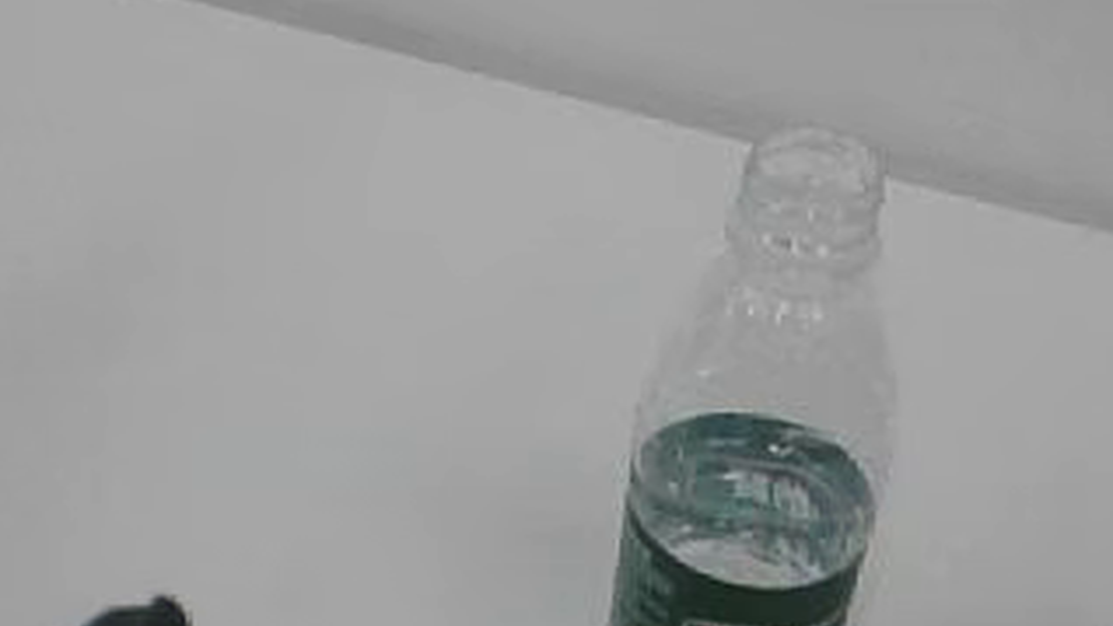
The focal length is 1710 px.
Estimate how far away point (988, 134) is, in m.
0.678
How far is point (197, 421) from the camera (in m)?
0.528
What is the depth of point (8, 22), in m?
0.708
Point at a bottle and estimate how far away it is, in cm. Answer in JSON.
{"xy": [761, 431], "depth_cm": 37.6}
